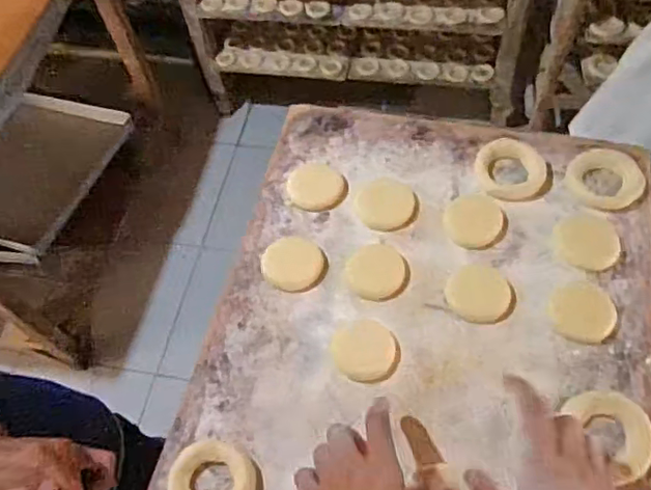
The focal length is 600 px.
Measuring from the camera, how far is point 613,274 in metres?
0.599

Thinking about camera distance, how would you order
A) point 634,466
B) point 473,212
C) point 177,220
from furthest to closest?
point 177,220, point 473,212, point 634,466

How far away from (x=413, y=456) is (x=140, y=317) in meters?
1.374

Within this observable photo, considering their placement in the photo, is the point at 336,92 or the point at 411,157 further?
the point at 336,92

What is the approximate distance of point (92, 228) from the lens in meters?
1.682

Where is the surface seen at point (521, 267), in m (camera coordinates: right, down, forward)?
(0.204, 0.023, 0.617)

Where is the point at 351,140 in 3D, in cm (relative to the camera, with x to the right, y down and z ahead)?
(3.2, -12.7, 72.6)

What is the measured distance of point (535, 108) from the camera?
5.891 feet

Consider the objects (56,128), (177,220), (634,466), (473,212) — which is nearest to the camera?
(634,466)

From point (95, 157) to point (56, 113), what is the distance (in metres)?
0.157

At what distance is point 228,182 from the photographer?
6.242 feet

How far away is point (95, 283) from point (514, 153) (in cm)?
134.5

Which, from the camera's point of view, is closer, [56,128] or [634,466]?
[634,466]

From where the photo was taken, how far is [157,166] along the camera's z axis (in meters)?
1.807

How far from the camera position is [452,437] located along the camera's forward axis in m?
0.539

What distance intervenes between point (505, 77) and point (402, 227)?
4.178ft

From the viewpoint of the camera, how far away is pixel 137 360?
173.9 centimetres

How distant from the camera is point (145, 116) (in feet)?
5.798

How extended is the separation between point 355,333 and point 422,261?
10.6 centimetres

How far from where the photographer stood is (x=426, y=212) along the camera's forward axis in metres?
0.658

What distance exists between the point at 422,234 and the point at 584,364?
8.04 inches

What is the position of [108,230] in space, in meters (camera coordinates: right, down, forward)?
(-0.623, -0.040, 1.713)

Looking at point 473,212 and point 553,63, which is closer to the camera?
point 473,212
